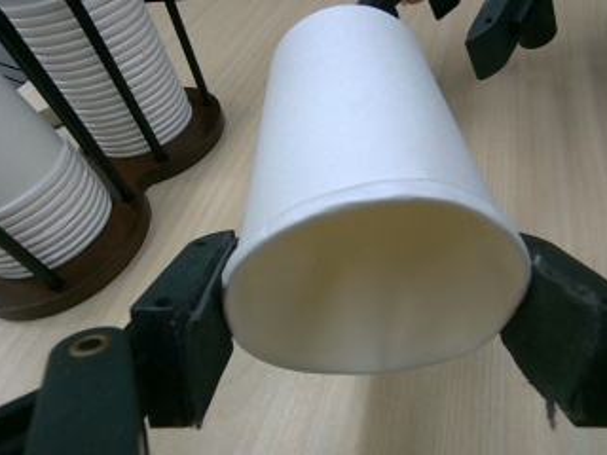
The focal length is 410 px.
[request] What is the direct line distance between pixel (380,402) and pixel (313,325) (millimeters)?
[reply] around 97 mm
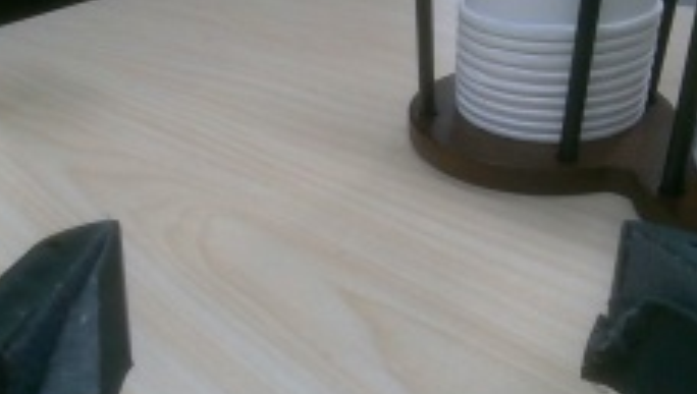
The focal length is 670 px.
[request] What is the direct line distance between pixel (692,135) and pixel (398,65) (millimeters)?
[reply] around 185 mm
